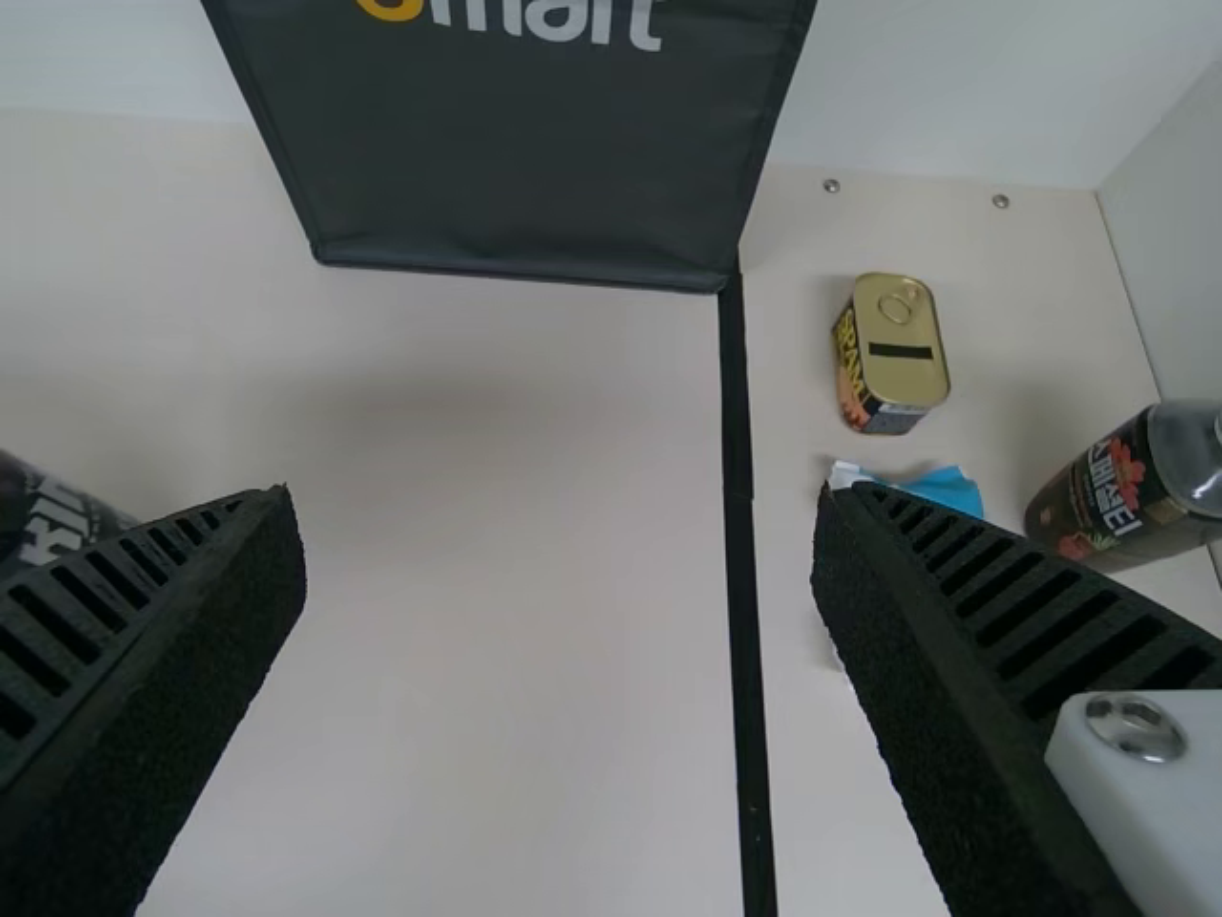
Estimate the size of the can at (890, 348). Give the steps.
Actual size: about 10.7 cm
Endpoints: (884, 274), (897, 434)
Apparent size = sqrt((897 - 884)^2 + (434 - 274)^2) = 161 px
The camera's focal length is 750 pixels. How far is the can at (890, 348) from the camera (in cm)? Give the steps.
Distance = focal length * actual size / apparent size = 750 * 10.7 / 161 = 49.8 cm
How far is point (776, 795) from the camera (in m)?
0.401
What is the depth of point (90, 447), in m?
0.455
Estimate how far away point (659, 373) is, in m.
0.506
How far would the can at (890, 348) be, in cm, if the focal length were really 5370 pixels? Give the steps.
Distance = focal length * actual size / apparent size = 5370 * 10.7 / 161 = 356.9 cm
